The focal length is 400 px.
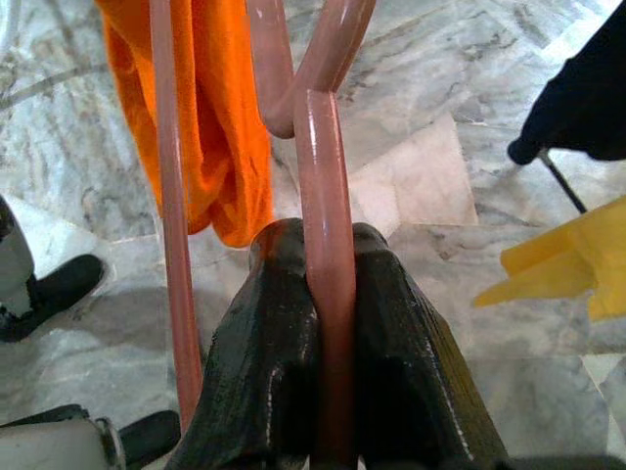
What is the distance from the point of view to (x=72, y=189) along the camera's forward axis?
79.1 cm

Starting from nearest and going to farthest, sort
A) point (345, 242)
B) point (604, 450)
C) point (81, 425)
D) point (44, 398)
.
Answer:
point (345, 242), point (81, 425), point (44, 398), point (604, 450)

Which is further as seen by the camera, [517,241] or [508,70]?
[508,70]

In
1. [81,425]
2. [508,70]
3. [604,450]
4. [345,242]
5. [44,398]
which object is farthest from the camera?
[508,70]

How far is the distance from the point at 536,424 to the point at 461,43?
1035 millimetres

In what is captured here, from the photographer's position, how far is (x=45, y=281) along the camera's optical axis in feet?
2.254

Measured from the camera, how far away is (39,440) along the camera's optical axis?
0.880 feet

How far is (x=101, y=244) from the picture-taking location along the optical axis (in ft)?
2.490

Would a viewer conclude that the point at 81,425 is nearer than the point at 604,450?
Yes

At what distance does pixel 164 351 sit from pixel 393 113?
0.775 meters

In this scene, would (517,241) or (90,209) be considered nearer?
(90,209)

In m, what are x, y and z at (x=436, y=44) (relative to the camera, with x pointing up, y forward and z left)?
(0.552, 1.173, -0.365)

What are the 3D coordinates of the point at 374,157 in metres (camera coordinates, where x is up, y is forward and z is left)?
(0.180, 0.966, -0.147)

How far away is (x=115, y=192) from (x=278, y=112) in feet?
2.718

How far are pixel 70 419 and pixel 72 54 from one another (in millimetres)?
882

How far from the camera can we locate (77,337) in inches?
27.22

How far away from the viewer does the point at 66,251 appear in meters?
0.743

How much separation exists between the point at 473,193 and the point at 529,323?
0.326 metres

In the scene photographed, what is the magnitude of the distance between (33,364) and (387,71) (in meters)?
1.030

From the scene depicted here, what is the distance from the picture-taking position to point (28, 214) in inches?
29.79

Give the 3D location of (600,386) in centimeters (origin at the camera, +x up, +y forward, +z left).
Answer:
(-33.4, 85.9, -61.9)

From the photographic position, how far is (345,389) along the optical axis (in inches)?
2.48

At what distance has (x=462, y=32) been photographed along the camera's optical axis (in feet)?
4.002
